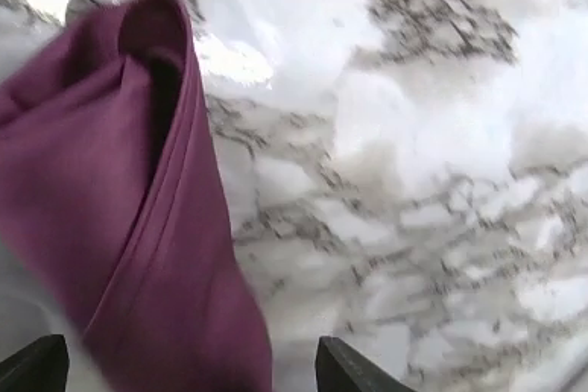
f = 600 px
What distance lies between the napkin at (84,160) and the tips of the gripper? Use centimetres. Say it as you would aloud.
Answer:
five centimetres
